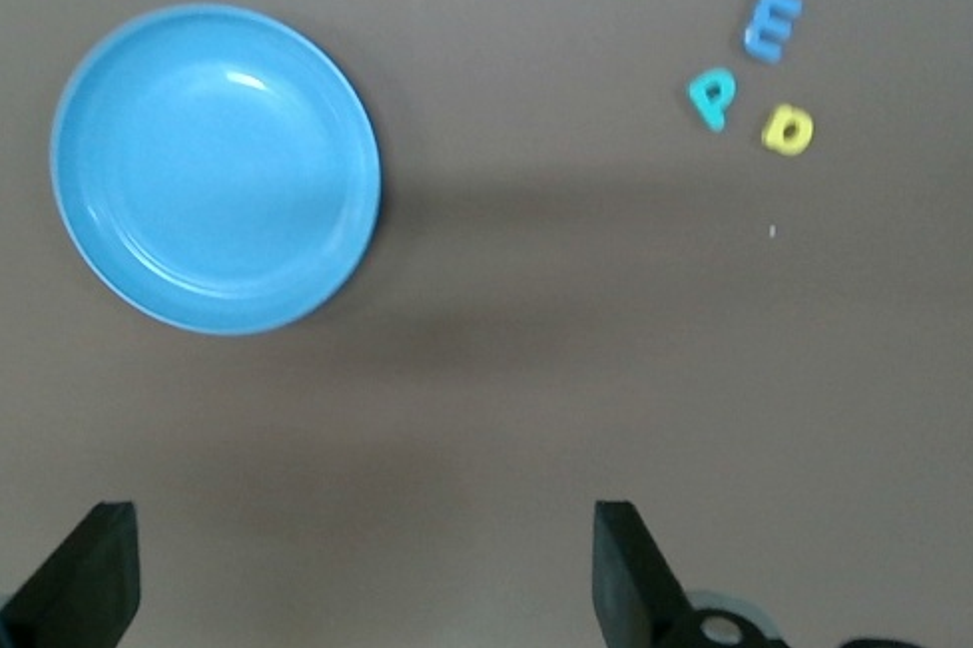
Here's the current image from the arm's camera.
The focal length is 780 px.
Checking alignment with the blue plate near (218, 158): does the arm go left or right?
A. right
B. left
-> B.
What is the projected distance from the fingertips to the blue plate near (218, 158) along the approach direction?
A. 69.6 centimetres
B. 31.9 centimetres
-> B.
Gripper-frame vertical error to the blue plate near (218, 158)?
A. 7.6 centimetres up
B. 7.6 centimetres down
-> A.
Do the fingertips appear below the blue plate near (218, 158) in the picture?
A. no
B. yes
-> B.
